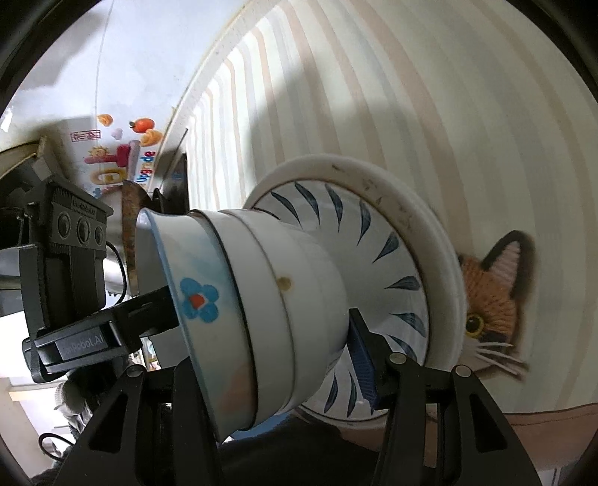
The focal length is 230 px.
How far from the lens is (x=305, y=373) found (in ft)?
0.264

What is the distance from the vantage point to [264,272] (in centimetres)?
7.6

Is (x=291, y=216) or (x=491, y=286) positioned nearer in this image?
(x=491, y=286)

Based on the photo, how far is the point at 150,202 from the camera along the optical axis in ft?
1.412

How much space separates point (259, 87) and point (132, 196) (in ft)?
1.162

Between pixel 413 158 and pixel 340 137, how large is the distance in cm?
6.2

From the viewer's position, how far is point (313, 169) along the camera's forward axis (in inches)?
4.96

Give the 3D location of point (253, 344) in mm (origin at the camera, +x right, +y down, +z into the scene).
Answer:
(-13, 27, 65)

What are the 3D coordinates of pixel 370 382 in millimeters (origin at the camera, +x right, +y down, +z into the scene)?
(26, 45, 70)

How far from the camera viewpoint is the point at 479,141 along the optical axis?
8.8 centimetres

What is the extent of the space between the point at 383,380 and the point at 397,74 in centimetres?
17.9

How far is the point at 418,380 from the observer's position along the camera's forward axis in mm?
60

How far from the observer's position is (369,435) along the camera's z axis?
0.558 ft

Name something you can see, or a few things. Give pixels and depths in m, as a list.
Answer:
- plates (422, 262): 0.092 m
- bowls (262, 318): 0.069 m

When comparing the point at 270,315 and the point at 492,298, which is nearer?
the point at 270,315

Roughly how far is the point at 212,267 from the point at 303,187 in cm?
8.7

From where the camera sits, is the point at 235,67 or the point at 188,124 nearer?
the point at 235,67

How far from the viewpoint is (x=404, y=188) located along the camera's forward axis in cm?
9.4
